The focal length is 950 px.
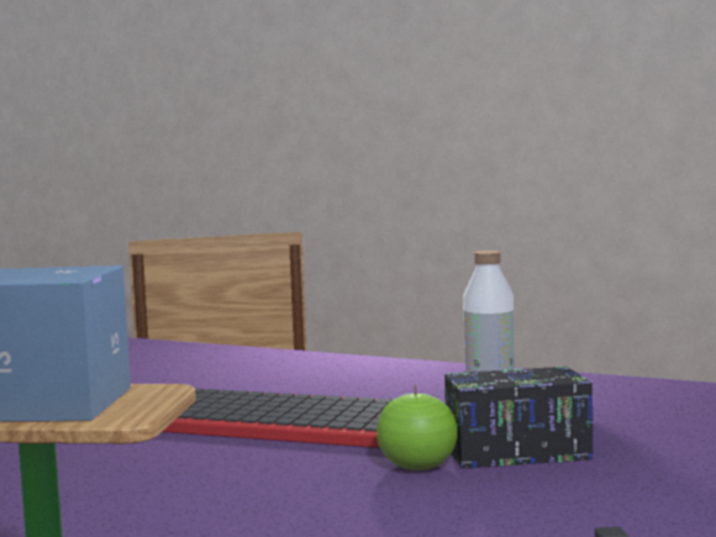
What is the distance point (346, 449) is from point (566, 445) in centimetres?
20.7

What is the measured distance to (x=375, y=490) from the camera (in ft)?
2.668

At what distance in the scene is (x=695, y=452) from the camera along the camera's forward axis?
89.0cm

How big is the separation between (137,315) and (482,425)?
1534 mm

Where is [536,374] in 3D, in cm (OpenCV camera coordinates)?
(16.7, 9.9, 90.1)

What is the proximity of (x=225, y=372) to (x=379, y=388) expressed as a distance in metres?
0.231

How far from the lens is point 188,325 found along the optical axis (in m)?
2.296

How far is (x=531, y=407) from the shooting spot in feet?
2.831

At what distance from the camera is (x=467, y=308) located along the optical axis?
1101mm

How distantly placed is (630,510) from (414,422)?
0.189 metres

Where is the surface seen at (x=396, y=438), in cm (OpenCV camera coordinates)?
(3.4, 14.9, 83.6)

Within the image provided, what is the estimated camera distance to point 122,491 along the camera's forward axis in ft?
2.711

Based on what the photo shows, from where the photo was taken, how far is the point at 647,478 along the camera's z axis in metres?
0.826

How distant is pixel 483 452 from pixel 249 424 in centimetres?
24.9

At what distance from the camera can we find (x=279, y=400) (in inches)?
41.35

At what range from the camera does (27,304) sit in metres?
0.478

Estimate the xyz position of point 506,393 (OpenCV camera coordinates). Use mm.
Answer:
(133, 111, 858)
